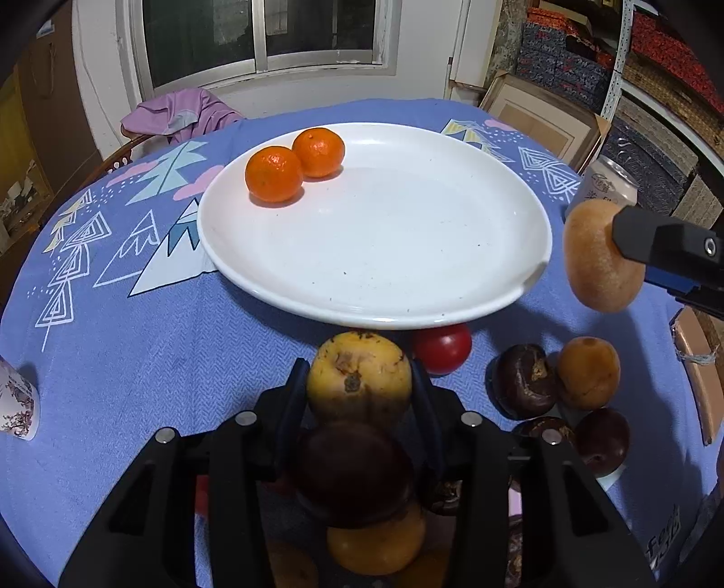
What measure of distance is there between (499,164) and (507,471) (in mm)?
250

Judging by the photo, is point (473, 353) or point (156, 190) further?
point (156, 190)

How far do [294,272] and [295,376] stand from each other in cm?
7.4

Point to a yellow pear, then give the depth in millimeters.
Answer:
[360, 379], 100 millimeters

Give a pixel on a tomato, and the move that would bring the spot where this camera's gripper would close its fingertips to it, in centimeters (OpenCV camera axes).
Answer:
[441, 355], offset (4.0, -0.8, -0.6)

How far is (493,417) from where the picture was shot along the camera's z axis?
0.404 ft

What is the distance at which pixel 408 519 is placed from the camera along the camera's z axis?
0.250 feet

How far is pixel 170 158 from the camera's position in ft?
0.916

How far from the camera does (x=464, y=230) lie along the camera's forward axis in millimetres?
195

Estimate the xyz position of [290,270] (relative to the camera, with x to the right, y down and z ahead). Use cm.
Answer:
(-4.0, -1.6, 16.1)

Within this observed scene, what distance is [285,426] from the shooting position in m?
0.079

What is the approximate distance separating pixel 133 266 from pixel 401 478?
0.240 m

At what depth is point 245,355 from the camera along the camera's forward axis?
13.9cm

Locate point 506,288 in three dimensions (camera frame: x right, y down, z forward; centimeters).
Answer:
(8.0, -0.5, 13.4)

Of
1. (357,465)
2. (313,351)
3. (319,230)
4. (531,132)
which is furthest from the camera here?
(531,132)

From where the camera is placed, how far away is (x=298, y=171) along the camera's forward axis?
19.2 centimetres

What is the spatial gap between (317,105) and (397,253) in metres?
1.167

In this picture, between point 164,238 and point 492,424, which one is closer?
point 492,424

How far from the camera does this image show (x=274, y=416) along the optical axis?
8.1cm

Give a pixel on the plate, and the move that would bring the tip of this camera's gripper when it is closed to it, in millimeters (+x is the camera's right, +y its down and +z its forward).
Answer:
[407,272], offset (31, -50, 38)
